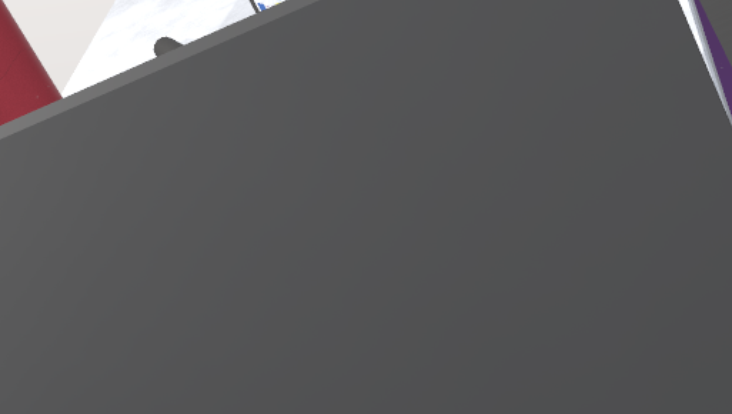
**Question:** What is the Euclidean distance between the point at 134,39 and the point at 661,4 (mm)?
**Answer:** 1167 mm

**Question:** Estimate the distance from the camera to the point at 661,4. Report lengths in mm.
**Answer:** 658 mm

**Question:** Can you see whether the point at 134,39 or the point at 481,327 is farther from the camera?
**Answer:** The point at 134,39

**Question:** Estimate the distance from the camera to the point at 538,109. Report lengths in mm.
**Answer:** 685 mm

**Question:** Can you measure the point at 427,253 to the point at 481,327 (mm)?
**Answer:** 47 mm

